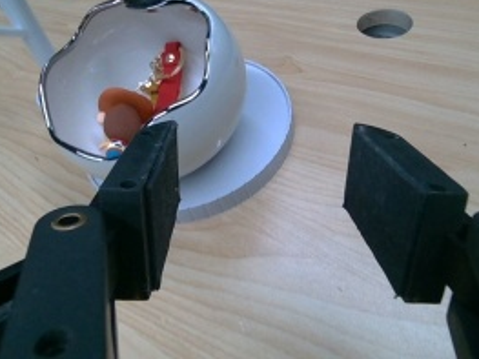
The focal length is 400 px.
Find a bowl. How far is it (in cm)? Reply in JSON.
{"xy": [152, 48], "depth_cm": 30.9}
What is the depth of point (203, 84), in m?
0.21
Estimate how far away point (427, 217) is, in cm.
7.3
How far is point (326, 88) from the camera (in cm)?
32.5
